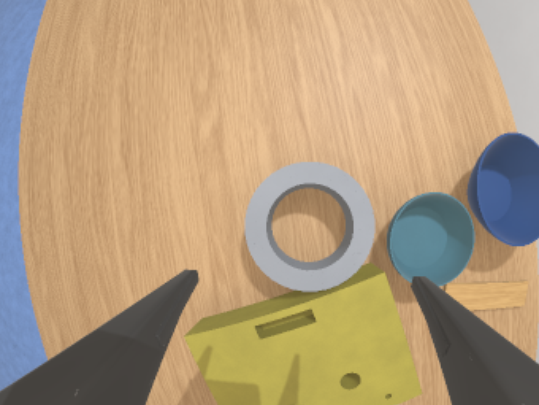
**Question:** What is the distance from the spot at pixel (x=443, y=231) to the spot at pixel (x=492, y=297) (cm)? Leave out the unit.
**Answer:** 11.2

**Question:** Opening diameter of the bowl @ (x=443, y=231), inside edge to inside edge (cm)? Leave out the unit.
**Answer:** 8.8

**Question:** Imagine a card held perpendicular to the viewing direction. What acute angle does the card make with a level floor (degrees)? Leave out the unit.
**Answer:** 7

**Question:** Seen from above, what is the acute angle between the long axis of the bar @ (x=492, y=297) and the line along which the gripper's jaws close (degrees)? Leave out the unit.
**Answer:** 5

